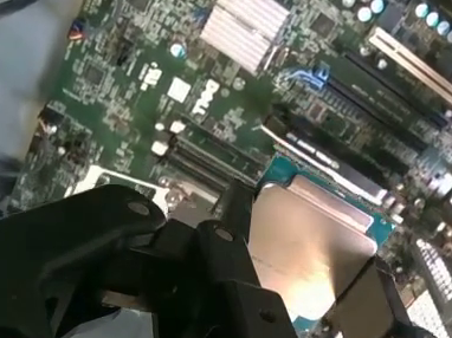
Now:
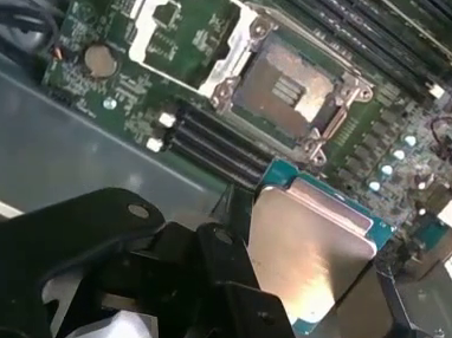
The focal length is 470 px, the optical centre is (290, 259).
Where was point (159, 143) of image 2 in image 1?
hidden
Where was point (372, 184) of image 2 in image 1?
hidden
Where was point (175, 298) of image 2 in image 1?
on the gripper
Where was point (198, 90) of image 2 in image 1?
hidden
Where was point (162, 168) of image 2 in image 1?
hidden
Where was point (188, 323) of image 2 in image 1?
on the gripper
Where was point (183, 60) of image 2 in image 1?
hidden
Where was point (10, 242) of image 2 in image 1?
on the gripper
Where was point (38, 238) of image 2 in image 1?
on the gripper
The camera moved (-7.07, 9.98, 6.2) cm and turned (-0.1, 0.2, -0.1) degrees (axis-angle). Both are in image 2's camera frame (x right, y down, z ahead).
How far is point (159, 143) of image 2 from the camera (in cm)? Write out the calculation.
Match in image 1: hidden, so can't triangulate
Depth by eye ~ 32.5 cm
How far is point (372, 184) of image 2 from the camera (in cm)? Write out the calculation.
Match in image 1: hidden, so can't triangulate
Depth by eye ~ 35.2 cm
